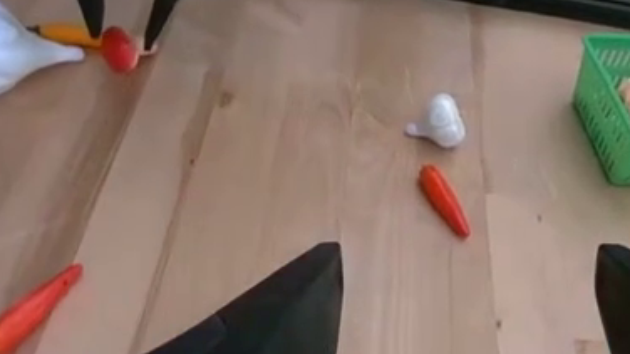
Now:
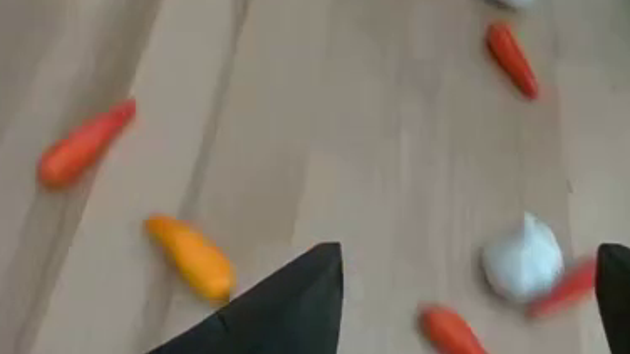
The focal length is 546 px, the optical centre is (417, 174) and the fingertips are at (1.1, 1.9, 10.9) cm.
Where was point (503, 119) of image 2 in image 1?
[436, 260]
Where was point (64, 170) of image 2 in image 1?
[5, 341]
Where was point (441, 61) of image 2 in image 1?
[377, 203]
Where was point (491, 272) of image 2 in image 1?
out of view
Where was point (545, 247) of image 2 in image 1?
out of view
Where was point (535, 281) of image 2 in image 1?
out of view
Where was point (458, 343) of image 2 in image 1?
out of view
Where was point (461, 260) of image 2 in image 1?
out of view
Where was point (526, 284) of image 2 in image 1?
out of view
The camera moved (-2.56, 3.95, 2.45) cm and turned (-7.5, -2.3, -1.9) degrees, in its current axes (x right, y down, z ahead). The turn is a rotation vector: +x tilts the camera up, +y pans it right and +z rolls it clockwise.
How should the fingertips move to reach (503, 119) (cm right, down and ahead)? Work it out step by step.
Match in image 1: (436, 260)
Lens distortion: small
Without the rotation = (436, 260) rotated by (7.5, 2.3, 1.9) degrees = (456, 189)
Shift in y = 189 - 119 = 70 px
Pixels from centre = 189 - 174 = 15 px
Depth = (focal length · move down - pixels from centre · move ahead) / shift = (546 · 3.95 - 15 · 2.45) / 70 = (2156.7 - 36.75) / 70 = 2119.95 / 70 = 30.3 cm
Right of the camera = (x - centre x) · depth / focal length = (503 - 417) · 30.3 / 546 = 4.8 cm
Down from the camera = (y - centre y) · depth / focal length = (119 - 174) · 30.3 / 546 = -3.1 cm
From the fingertips = (right, down, depth) - fingertips = (4.8, -3.1, 30.3) - (1.1, 1.9, 10.9) = (3.7, -5.0, 19.4) cm
Between the fingers? no
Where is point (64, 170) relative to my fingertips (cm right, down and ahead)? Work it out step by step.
Match in image 1: (5, 341)
Lens distortion: small
Without the rotation = (5, 341) rotated by (7.5, 2.3, 1.9) degrees = (46, 249)
Shift in y = 249 - 170 = 79 px
Pixels from centre = 249 - 174 = 75 px
Depth = (focal length · move down - pixels from centre · move ahead) / shift = (546 · 3.95 - 75 · 2.45) / 79 = (2156.7 - 183.75) / 79 = 1972.95 / 79 = 25.0 cm
Right of the camera ≈ -16.3 cm
Down from the camera ≈ -0.2 cm
From the fingertips = (right, down, depth) - fingertips = (-16.3, -0.2, 25.0) - (1.1, 1.9, 10.9) = (-17.4, -2.1, 14.1) cm
Between the fingers? no
